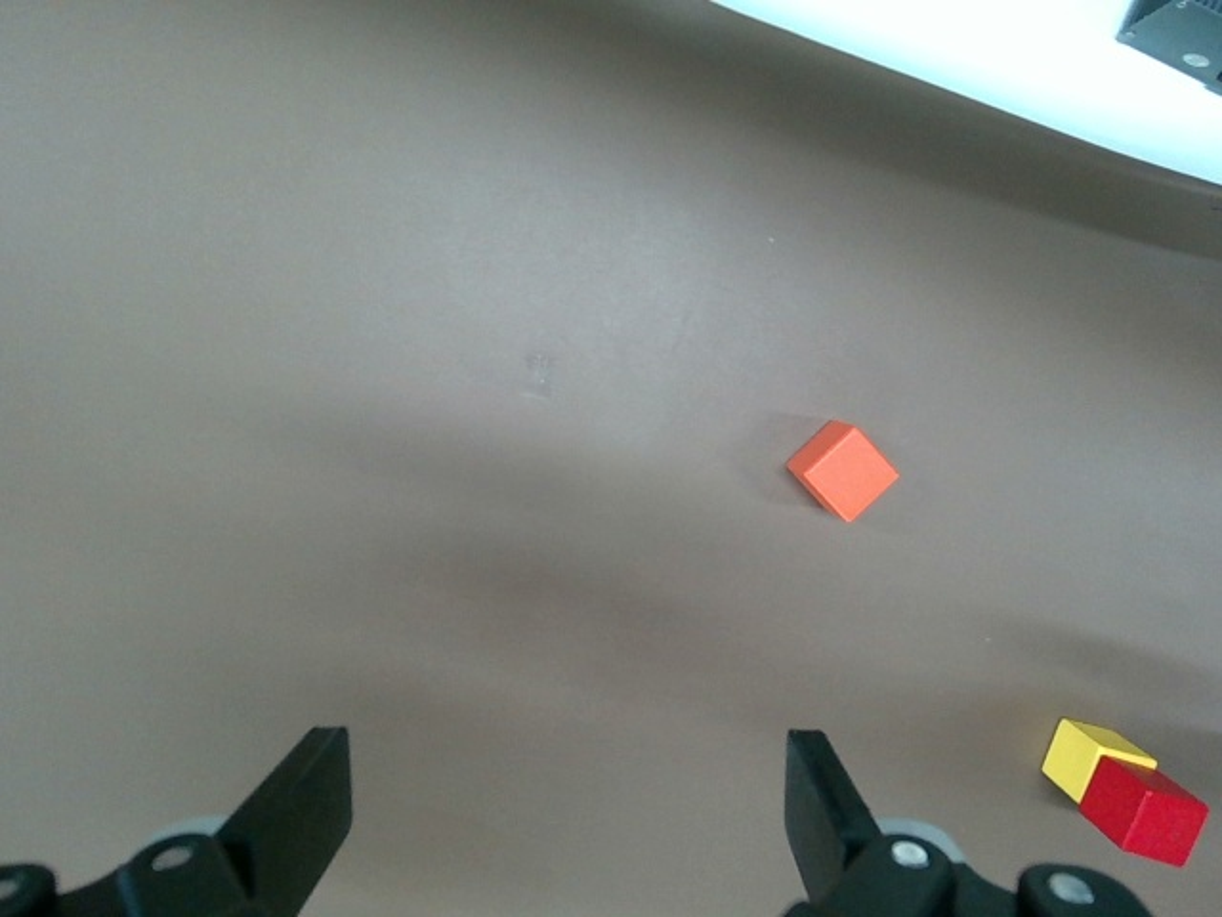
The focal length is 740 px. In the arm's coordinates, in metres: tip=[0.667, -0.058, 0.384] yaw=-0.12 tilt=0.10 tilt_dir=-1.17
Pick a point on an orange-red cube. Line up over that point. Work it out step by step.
Orange-red cube: pixel (837, 467)
Where the gripper would land: (577, 460)
Offset right in the picture ≈ 0.182 m
Offset up in the picture ≈ -0.002 m
Picture right, in the arm's axes = (cos(yaw), sin(yaw)) = (cos(-0.12), sin(-0.12)) = (0.993, -0.120)
Picture up, in the arm's axes = (-sin(yaw), cos(yaw)) = (0.120, 0.993)
Move = offset right × picture right + offset up × picture up = 0.182 × (0.993, -0.120) + (-0.002) × (0.120, 0.993) = (0.180, -0.024) m
New position = tip + move = (0.667, -0.058) + (0.180, -0.024) = (0.847, -0.082) m
Length of the move = √(0.180² + (-0.024)²) = 0.182 m
Lined up before moving (within 0.02 m)? 0.182 ≥ 0.02, so no
